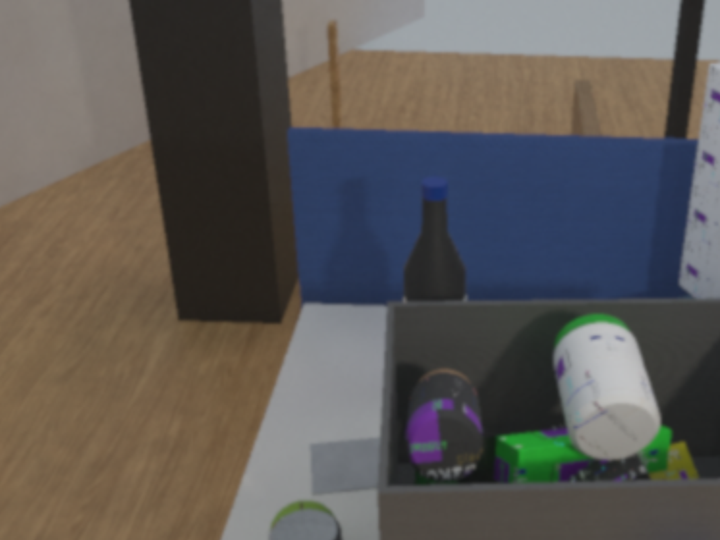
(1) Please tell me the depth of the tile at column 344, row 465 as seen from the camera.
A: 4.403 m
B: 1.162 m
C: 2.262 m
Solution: B: 1.162 m
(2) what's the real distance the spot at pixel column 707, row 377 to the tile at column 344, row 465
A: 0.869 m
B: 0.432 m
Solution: B: 0.432 m
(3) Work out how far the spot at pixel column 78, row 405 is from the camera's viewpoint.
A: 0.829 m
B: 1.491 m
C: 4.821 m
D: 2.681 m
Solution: D: 2.681 m
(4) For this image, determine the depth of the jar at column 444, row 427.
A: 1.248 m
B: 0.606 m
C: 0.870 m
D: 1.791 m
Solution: C: 0.870 m
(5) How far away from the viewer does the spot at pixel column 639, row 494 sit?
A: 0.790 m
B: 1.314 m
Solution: A: 0.790 m
